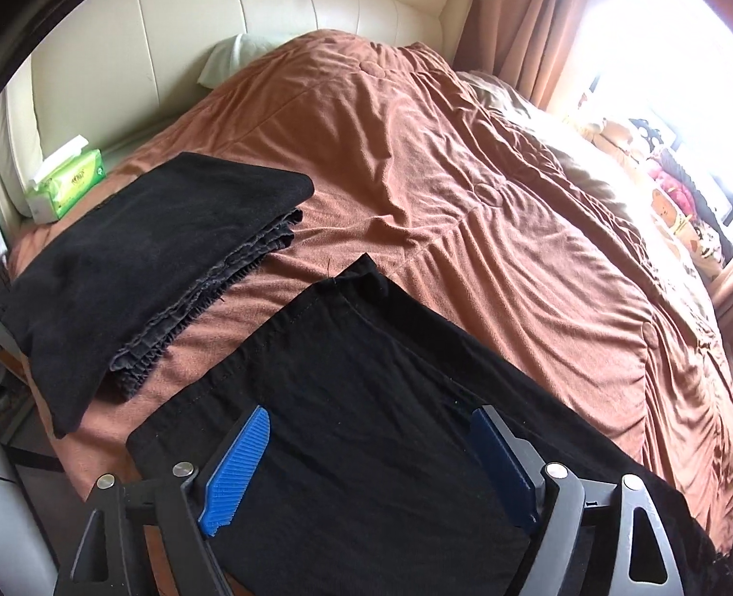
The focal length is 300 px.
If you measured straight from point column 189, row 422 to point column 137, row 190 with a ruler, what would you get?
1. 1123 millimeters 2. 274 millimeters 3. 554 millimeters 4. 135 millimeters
2. 274 millimeters
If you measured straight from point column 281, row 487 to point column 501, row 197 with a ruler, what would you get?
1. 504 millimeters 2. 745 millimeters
1. 504 millimeters
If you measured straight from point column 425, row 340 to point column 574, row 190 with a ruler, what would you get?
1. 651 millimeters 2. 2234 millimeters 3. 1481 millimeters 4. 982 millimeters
1. 651 millimeters
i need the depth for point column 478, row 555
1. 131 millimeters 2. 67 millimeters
1. 131 millimeters
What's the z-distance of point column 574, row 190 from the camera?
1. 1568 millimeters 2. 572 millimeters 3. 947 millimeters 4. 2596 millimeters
2. 572 millimeters
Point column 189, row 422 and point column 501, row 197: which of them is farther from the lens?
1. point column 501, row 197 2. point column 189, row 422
1. point column 501, row 197
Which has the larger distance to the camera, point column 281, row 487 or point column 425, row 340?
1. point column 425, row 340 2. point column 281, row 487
1. point column 425, row 340
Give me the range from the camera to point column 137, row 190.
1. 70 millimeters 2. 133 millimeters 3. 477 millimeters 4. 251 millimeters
4. 251 millimeters
